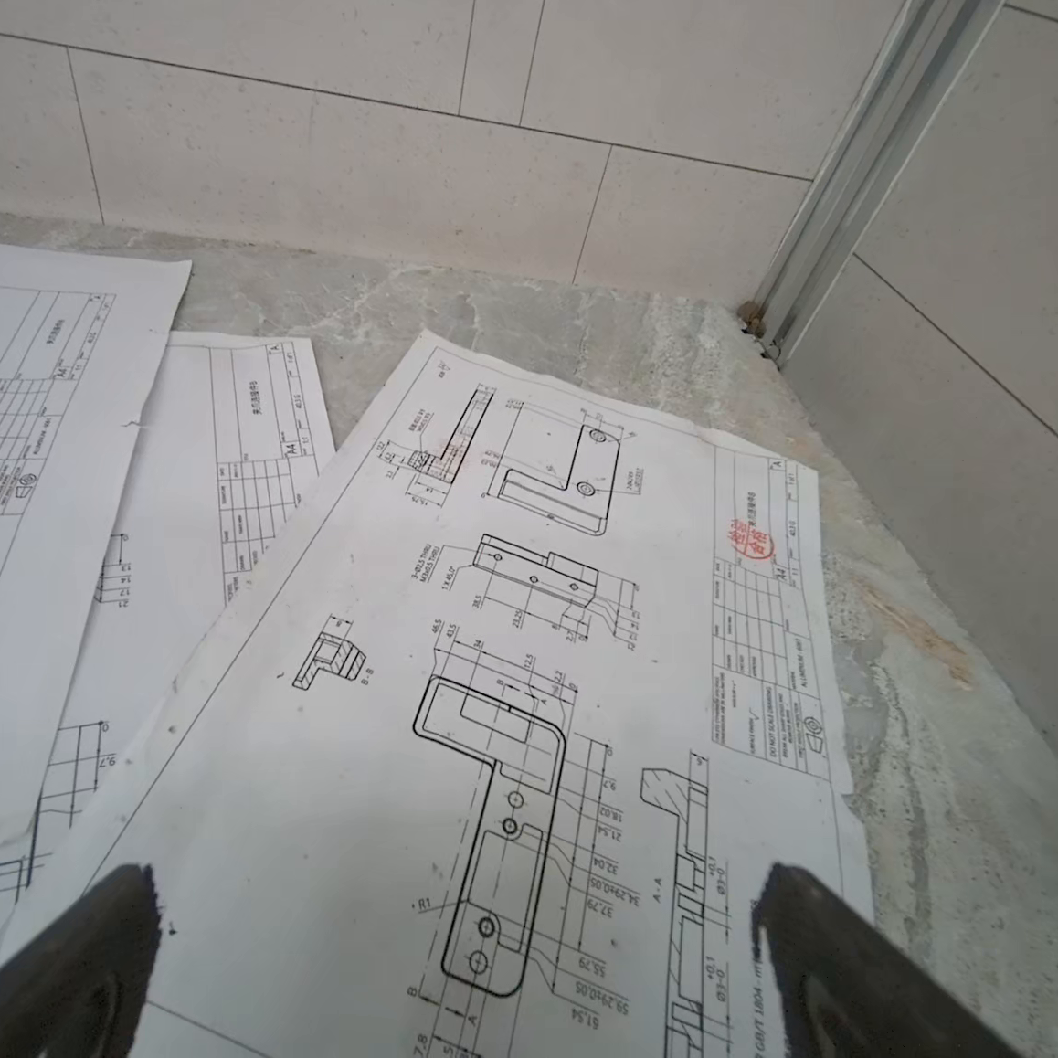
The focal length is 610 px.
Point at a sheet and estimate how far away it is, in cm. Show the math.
Pixel: (488, 758)
Edges: (239, 598), (751, 957)
Size in pixels = √((751 − 239)² + (957 − 598)²) = 625 px
Actual size ≈ 17.8 cm
Distance from the camera = focal length × actual size / size in pixels = 610 × 17.8 / 625 = 17.4 cm
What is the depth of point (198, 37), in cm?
31.7
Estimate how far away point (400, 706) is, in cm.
19.1
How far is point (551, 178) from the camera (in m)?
0.399
